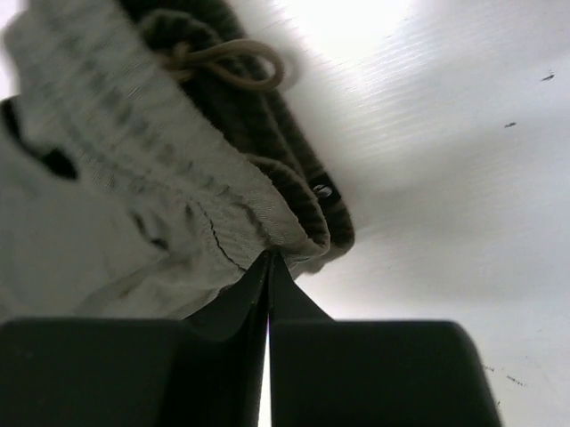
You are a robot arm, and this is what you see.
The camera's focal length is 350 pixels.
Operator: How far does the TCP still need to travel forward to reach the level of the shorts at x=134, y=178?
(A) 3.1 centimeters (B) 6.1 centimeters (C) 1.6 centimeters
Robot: B
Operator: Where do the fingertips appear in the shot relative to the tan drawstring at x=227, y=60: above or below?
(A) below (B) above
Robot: A
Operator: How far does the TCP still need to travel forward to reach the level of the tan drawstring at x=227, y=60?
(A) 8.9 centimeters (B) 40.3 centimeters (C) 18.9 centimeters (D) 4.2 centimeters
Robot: A
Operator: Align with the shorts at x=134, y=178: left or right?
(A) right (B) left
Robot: B
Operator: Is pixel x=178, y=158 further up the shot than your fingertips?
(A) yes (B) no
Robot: A
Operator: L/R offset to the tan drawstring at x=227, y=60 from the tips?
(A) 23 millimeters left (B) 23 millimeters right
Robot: A
